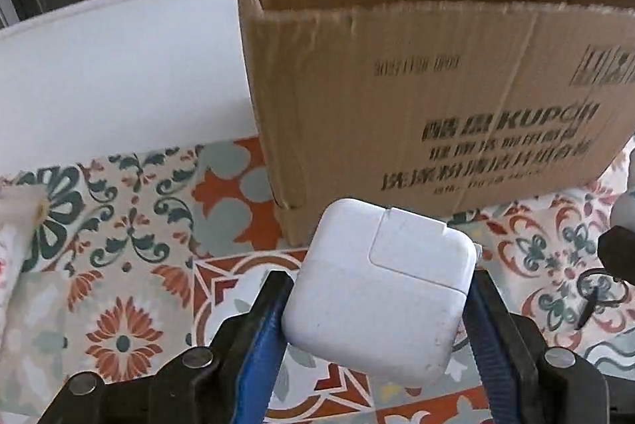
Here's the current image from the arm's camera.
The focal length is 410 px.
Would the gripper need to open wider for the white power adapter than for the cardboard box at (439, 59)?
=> No
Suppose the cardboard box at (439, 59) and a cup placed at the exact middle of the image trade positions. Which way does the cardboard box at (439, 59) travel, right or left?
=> Left
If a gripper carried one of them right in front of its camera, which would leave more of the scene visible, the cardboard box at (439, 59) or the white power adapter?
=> The white power adapter
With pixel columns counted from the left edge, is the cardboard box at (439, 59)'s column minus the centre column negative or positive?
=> Positive
